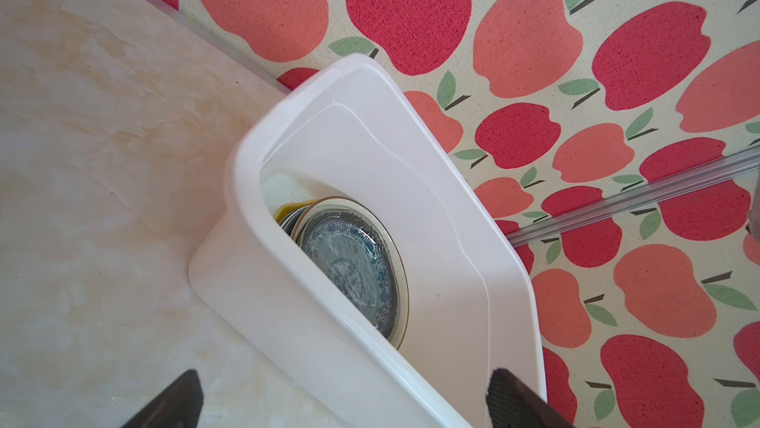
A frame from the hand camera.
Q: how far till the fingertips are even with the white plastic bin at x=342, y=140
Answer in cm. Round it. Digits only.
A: 28
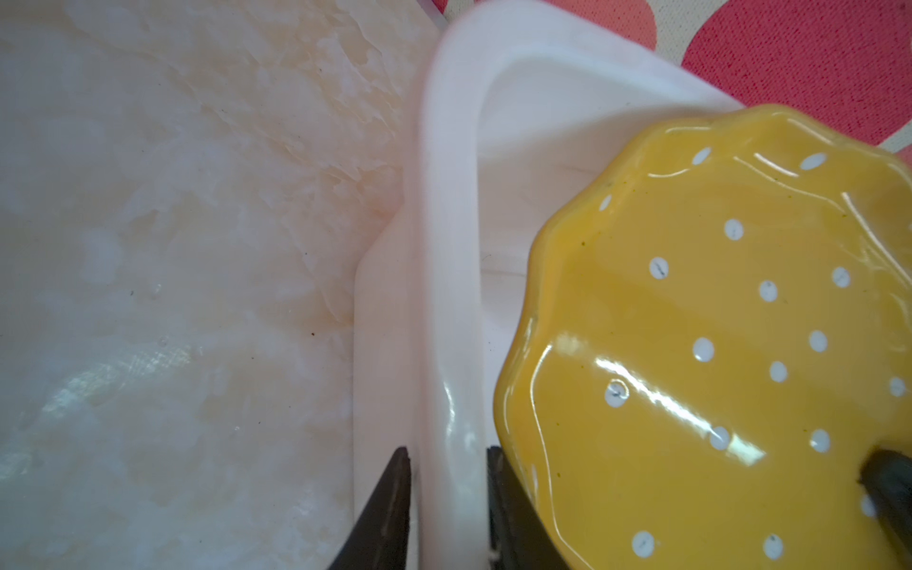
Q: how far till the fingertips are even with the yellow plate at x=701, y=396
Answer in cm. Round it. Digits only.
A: 3
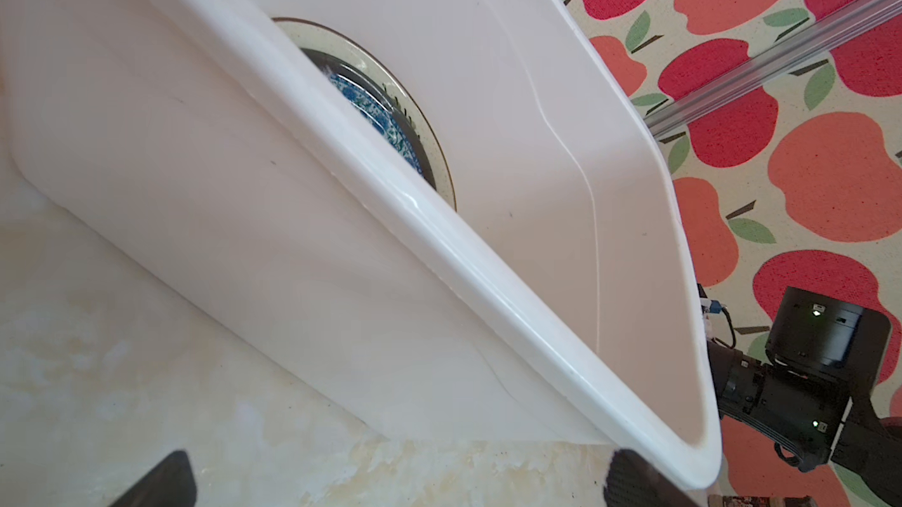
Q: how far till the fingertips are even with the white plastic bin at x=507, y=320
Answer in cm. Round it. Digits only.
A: 3
